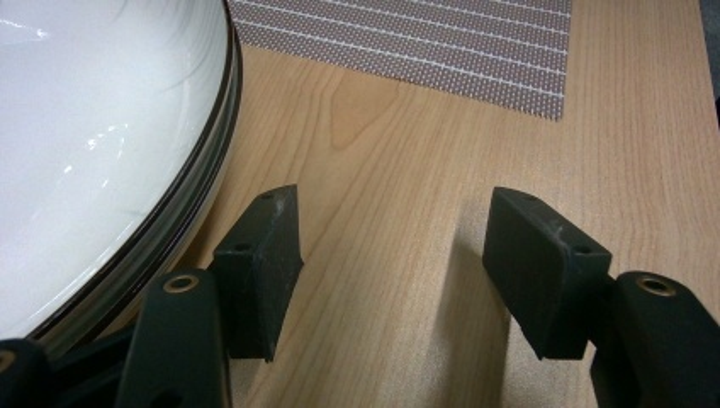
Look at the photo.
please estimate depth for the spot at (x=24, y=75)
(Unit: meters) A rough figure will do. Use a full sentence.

The spot at (x=24, y=75) appears at a camera distance of 0.13 meters.

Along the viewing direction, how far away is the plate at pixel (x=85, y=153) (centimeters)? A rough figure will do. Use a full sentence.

The plate at pixel (x=85, y=153) appears at a camera distance of 11 centimeters.

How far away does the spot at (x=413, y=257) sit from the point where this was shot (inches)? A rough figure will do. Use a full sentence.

The camera is separated from the spot at (x=413, y=257) by 4 inches.

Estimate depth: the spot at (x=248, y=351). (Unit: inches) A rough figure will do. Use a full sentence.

Measured from the camera, the spot at (x=248, y=351) is 3 inches away.

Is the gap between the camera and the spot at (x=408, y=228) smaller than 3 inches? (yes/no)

no

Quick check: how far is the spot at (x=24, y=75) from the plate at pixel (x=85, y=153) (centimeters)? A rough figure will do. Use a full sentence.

The distance from the spot at (x=24, y=75) to the plate at pixel (x=85, y=153) is 5 centimeters.

